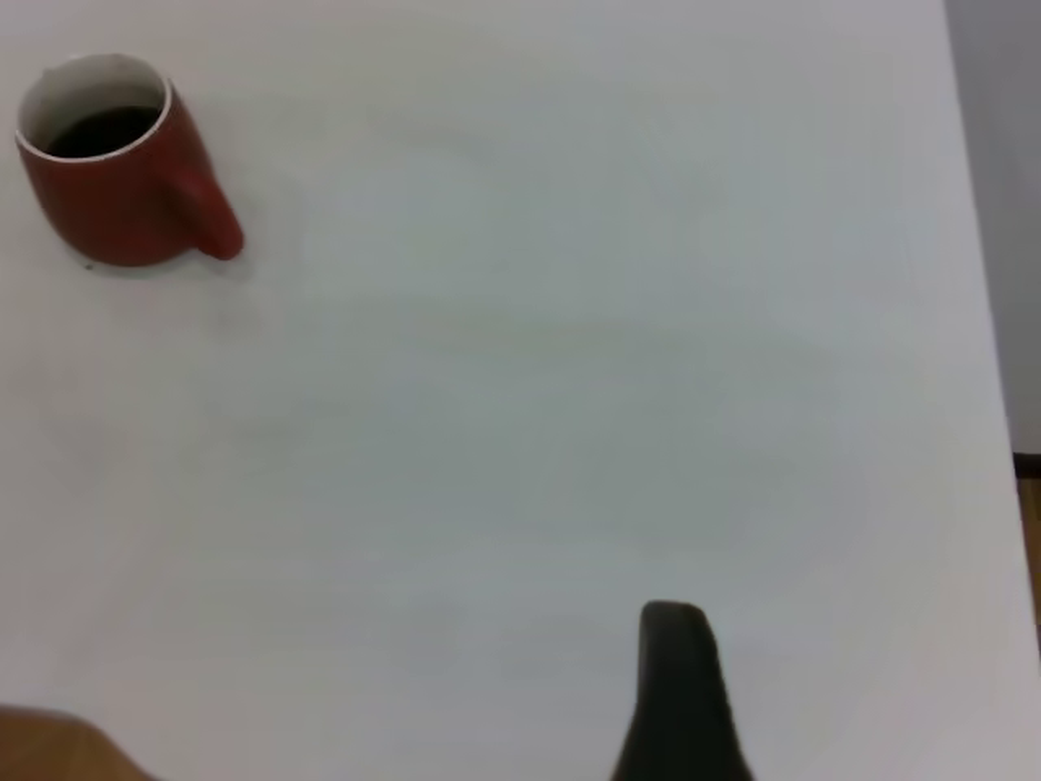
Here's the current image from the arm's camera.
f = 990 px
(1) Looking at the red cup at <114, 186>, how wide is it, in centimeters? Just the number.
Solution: 9.4
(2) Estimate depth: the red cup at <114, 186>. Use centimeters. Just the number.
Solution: 52.3
